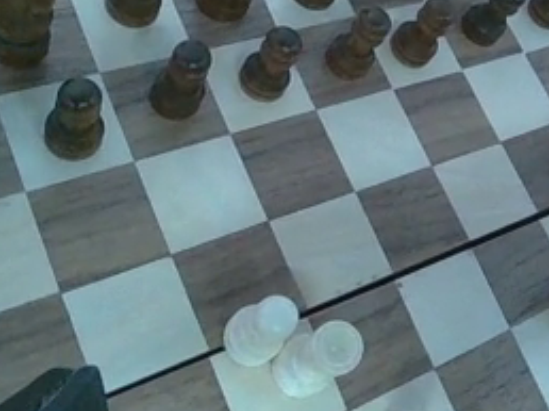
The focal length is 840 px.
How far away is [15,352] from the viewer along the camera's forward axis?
0.715 feet

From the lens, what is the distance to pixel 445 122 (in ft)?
0.923

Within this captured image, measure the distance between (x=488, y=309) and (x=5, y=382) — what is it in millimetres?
140

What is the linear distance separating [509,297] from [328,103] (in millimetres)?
85

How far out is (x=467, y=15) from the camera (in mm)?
296

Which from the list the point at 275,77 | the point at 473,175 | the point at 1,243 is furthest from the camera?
the point at 473,175

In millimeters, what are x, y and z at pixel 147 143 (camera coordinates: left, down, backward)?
(36, -18, -248)

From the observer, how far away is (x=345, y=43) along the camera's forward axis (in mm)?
266

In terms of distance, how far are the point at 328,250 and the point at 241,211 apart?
2.9cm

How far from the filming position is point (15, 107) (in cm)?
24.0

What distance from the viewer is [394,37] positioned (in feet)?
0.931

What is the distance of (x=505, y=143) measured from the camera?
0.937ft

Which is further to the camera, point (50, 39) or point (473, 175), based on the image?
point (473, 175)

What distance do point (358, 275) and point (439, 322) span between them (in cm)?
2.9

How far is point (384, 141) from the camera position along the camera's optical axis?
0.271 m

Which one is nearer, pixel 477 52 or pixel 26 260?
pixel 26 260

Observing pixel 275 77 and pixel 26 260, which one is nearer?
pixel 26 260

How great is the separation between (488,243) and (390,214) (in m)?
0.035

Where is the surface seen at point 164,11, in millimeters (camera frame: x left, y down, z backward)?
(34, -62, -265)

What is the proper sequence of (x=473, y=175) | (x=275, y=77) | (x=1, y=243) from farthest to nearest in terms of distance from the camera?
(x=473, y=175) > (x=275, y=77) > (x=1, y=243)

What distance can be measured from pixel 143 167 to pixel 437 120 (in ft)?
0.332

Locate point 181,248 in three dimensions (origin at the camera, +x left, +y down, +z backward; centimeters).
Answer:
(2.5, 1.1, -24.0)

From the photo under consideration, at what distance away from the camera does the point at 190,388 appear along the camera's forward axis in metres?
0.227
